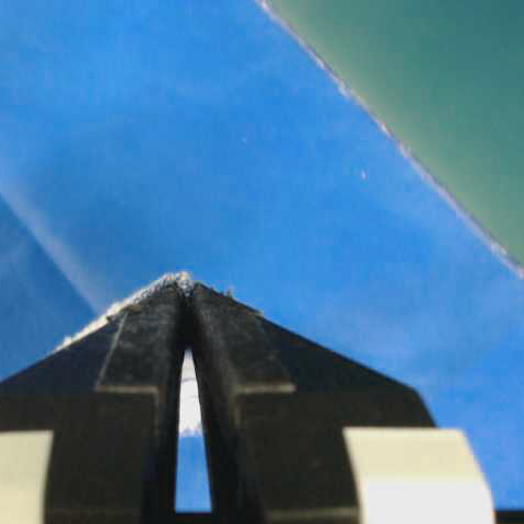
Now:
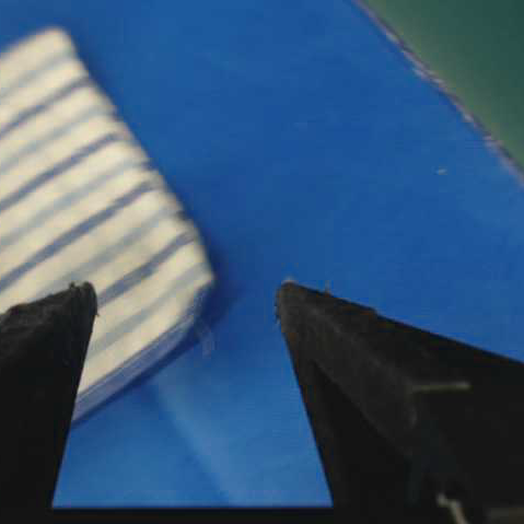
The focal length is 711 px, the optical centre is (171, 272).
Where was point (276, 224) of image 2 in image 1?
[226, 225]
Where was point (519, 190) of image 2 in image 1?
[425, 189]
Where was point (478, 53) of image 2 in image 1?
[391, 71]
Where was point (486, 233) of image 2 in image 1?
[398, 226]
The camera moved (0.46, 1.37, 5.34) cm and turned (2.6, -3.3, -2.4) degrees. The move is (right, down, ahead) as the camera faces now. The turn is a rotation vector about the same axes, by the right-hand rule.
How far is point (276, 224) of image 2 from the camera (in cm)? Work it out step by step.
In image 1: (226, 225)
Lens distortion: small
Without the rotation = (226, 225) rotated by (-2.6, 3.3, 2.4) degrees = (269, 260)
Disparity in y = 260 − 224 = 36 px
Pixels from centre = 260 − 272 = -12 px
Depth = (focal length × move down − pixels from centre × move ahead) / disparity = (711 × 1.37 − (-12) × 5.34) / 36 = (974.07 − (-64.08)) / 36 = 1038.15 / 36 = 28.8 cm
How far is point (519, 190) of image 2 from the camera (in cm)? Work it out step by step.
In image 1: (425, 189)
Lens distortion: small
Without the rotation = (425, 189) rotated by (-2.6, 3.3, 2.4) degrees = (474, 232)
Disparity in x = 474 − 519 = -45 px
Pixels from centre = 474 − 171 = 303 px
Depth = (focal length × move right − pixels from centre × move ahead) / disparity = (711 × 0.46 − 303 × 5.34) / (-45) = (327.06 − 1618.02) / (-45) = -1290.96 / (-45) = 28.7 cm
